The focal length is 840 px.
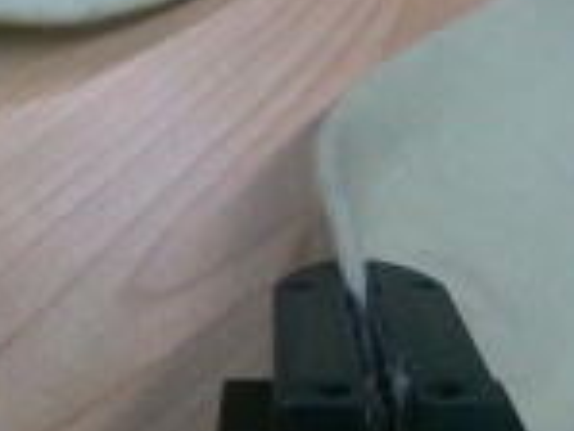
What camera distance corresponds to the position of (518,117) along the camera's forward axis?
0.454ft

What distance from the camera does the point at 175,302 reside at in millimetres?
116

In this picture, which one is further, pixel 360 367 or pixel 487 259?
pixel 487 259

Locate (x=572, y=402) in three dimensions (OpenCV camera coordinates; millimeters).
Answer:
(36, 24, 104)

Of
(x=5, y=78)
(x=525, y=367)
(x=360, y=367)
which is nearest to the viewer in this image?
(x=360, y=367)

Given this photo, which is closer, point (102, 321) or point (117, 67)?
point (102, 321)

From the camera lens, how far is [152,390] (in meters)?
0.11

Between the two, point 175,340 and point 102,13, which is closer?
point 175,340

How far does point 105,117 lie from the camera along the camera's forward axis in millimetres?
130

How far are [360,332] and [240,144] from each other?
0.05m

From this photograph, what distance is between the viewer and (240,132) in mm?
134

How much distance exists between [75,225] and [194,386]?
29 millimetres

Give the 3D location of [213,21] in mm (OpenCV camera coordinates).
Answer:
(-12, -33, 146)

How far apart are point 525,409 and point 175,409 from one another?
0.146 feet

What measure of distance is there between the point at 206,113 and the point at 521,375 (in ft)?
0.21

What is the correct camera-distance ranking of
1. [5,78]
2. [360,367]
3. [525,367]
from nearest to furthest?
[360,367] < [525,367] < [5,78]

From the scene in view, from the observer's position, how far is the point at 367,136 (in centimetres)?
12.1

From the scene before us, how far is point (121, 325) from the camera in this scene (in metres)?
0.11

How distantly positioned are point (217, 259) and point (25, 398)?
1.31 inches

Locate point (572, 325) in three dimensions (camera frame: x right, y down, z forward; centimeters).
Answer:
(3.9, 1.5, 11.3)

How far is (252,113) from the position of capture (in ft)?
0.45

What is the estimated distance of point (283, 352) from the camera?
0.273 feet
